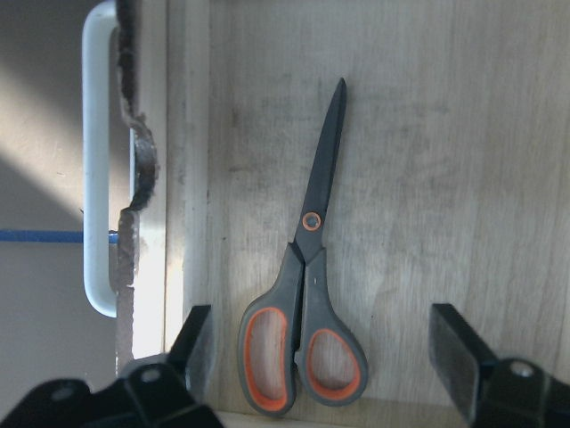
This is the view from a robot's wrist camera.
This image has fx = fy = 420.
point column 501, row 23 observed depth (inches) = 8.6
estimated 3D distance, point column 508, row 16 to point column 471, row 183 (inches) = 3.5
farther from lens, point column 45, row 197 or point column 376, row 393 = point column 45, row 197
